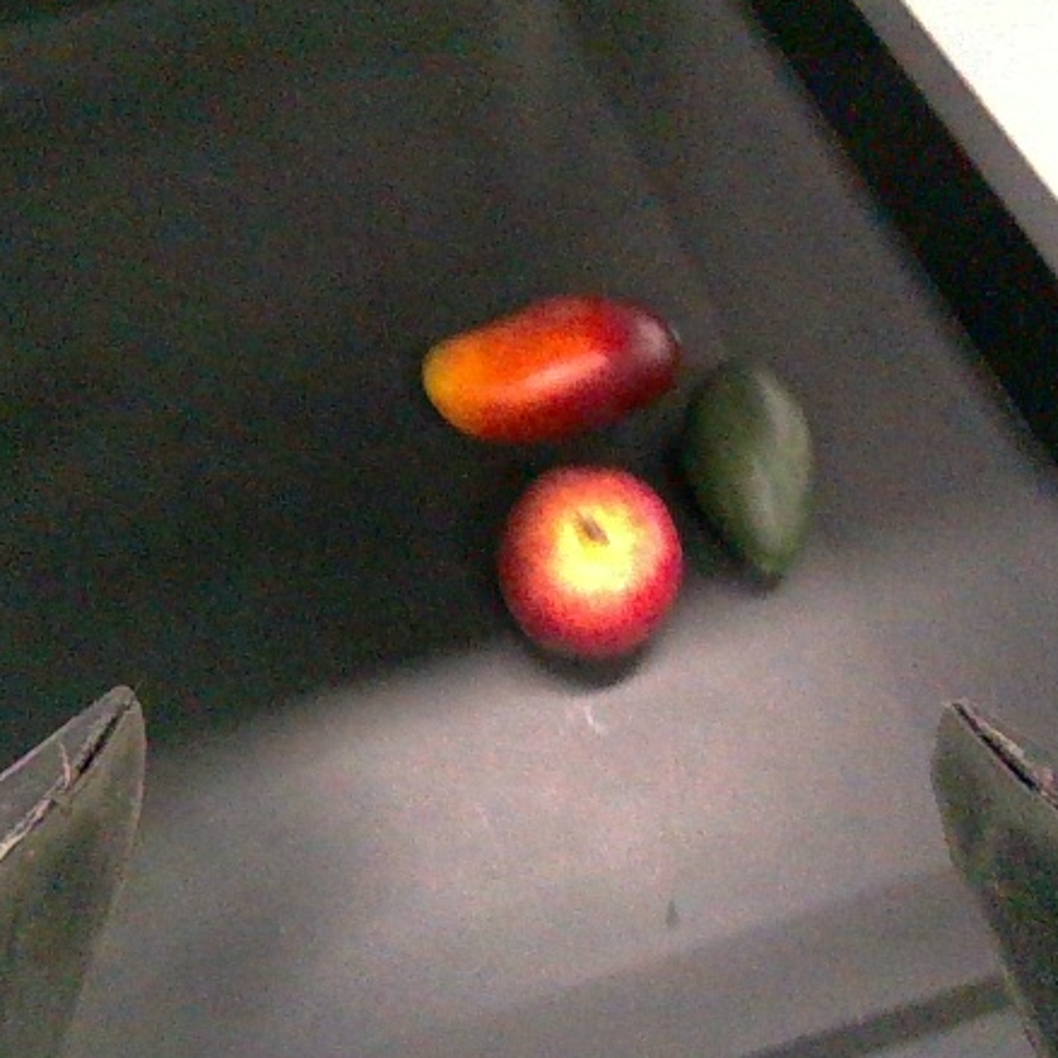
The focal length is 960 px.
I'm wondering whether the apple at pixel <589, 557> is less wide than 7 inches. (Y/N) Y
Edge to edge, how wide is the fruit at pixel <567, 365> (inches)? 2.6
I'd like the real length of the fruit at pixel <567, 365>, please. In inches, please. 4.7
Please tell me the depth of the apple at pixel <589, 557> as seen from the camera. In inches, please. 15.1
